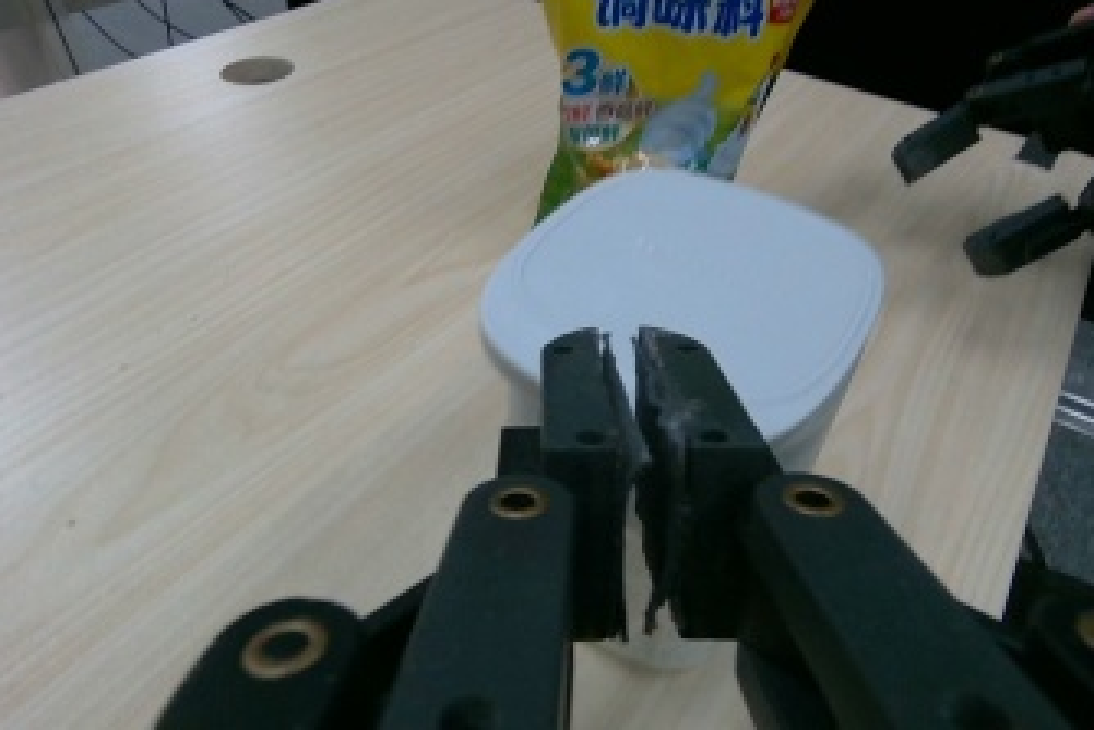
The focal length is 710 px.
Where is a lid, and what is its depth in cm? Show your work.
Pixel: (673, 250)
Opposite edges: (510, 252), (867, 337)
Size in pixels = √((867 - 510)² + (337 - 252)²) = 367 px
True size ≈ 7.6 cm
Depth = focal length · true size / size in pixels = 710 · 7.6 / 367 = 14.7 cm
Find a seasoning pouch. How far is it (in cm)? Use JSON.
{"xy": [676, 18], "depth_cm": 27.4}
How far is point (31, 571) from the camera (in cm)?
21.8
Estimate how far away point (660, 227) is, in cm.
16.6
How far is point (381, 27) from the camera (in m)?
0.574
